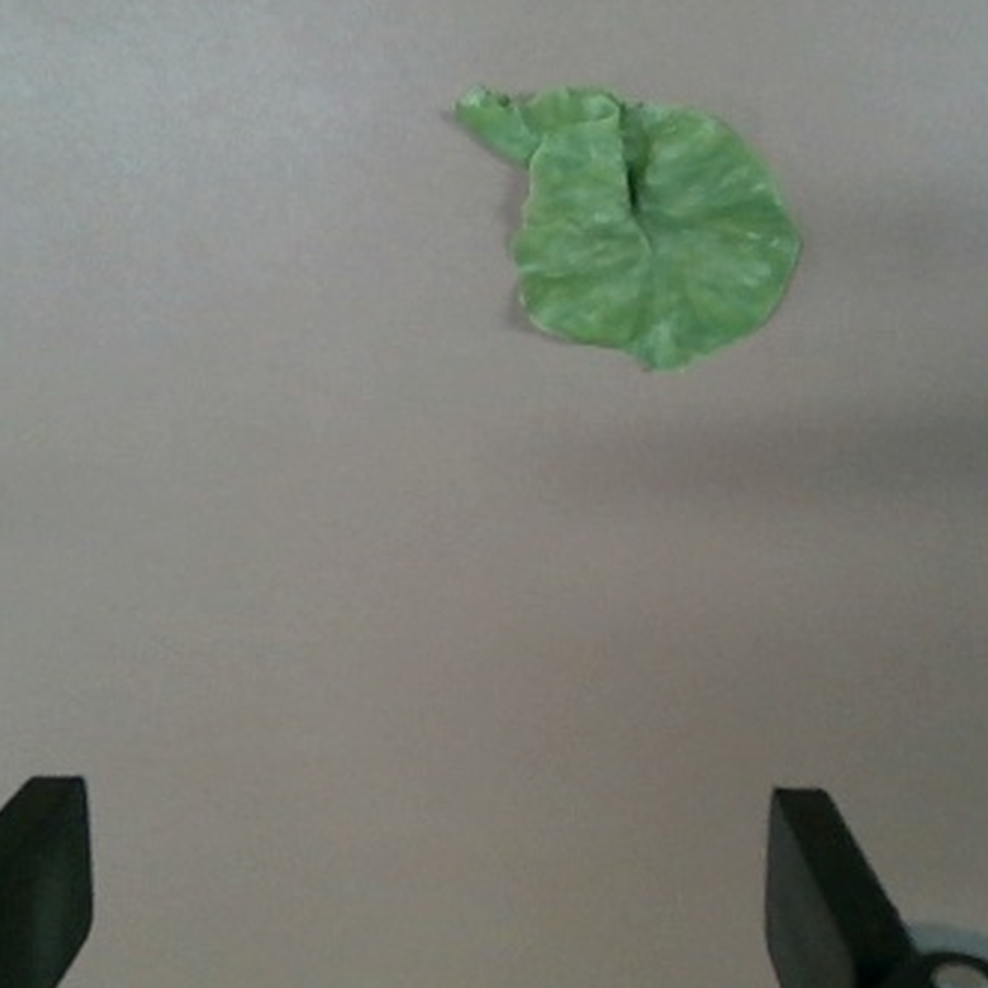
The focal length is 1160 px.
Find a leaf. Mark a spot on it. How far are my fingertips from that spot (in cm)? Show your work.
Where the fingertips would meet: pixel (431, 844), depth: about 16.4 cm
Leaf: pixel (656, 245), depth: about 46.3 cm
Ahead = object depth - fingertip depth = 46.3 - 16.4 = 29.9 cm
Right of the fingertips: about 7.2 cm
Down from the fingertips: about -12.8 cm
Distance = sqrt(ahead^2 + right^2 + down^2) = sqrt(29.9^2 + 7.2^2 + (-12.8)^2) = 33.3 cm
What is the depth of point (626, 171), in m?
0.459
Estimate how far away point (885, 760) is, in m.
0.519
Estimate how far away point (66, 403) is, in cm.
49.6
